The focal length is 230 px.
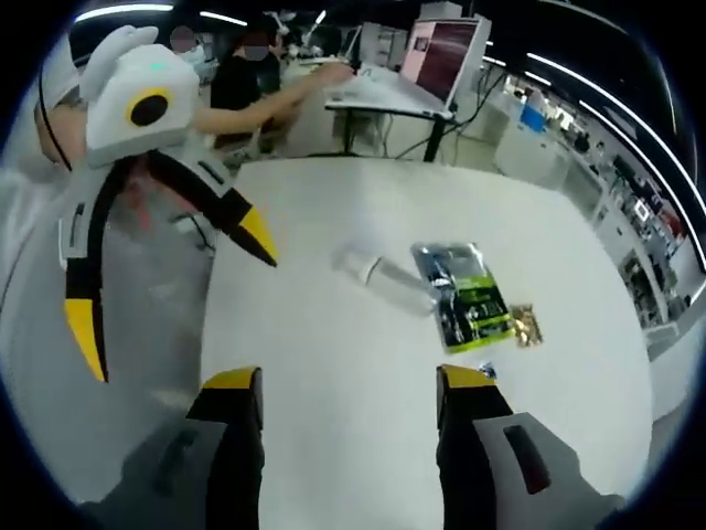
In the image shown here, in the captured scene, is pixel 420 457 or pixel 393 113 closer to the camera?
pixel 420 457

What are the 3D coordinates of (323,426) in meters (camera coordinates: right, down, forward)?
(-0.023, 0.147, 0.177)

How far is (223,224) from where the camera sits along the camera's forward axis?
15.6cm

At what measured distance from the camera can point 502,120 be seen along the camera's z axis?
2.184 meters

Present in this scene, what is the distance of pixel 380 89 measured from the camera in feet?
1.456

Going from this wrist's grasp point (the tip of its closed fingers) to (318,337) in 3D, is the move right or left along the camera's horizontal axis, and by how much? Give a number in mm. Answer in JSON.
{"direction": "left", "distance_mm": 43}

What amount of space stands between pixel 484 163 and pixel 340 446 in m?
3.114

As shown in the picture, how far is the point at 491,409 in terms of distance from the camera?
2.38 inches

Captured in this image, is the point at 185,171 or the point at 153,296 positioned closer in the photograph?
the point at 185,171

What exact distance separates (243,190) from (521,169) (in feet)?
9.037

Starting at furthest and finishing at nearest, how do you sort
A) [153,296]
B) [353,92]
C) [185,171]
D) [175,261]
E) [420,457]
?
[353,92]
[175,261]
[153,296]
[420,457]
[185,171]

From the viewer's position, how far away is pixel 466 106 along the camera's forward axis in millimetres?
2477

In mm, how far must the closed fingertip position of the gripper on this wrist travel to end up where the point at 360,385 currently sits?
98

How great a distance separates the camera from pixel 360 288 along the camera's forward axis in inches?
10.68

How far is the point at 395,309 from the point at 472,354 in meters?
0.110

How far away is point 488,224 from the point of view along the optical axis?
1.255ft

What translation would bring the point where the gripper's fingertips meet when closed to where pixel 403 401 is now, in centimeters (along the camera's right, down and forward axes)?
(4.2, 7.7, 7.0)

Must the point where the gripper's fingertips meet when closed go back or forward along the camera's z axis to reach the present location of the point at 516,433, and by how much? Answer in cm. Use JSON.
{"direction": "back", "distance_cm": 8.6}

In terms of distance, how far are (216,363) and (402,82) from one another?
29.95 inches

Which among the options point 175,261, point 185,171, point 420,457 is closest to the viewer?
point 185,171

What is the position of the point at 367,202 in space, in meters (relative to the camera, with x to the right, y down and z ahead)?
(0.030, -0.104, 0.369)

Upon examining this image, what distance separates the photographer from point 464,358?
229 mm

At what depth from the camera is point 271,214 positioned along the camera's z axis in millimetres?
329

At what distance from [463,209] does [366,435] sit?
0.403 meters

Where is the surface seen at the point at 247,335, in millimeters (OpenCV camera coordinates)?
(-106, 72, 221)

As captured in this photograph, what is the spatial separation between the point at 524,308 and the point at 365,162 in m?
0.402
